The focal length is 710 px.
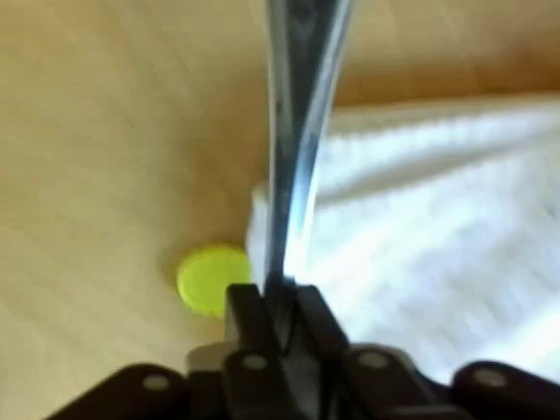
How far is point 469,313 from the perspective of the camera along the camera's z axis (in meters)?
0.248

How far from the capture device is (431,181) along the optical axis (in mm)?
219

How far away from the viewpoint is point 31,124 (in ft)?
0.689

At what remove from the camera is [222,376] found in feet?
0.418

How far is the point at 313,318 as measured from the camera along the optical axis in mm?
151

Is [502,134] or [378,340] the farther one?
[378,340]

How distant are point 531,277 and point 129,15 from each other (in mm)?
148

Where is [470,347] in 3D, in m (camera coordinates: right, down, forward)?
(0.063, 0.047, 0.254)

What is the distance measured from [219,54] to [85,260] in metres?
0.092

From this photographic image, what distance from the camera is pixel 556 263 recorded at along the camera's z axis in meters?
0.236

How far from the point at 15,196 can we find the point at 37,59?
52 mm

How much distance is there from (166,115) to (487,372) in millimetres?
124

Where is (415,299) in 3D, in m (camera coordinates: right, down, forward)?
(0.044, 0.030, 0.247)

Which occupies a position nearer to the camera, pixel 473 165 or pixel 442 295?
pixel 473 165

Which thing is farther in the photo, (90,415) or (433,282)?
(433,282)

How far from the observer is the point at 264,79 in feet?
0.691

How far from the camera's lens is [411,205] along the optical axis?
0.222m
